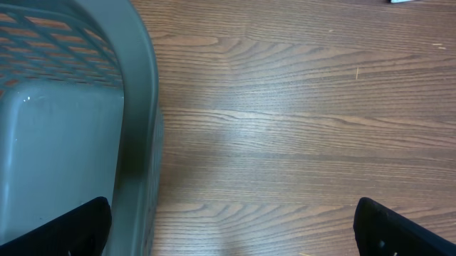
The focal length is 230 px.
How far apart are the jaw tips and the grey basket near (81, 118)? about 0.354 m
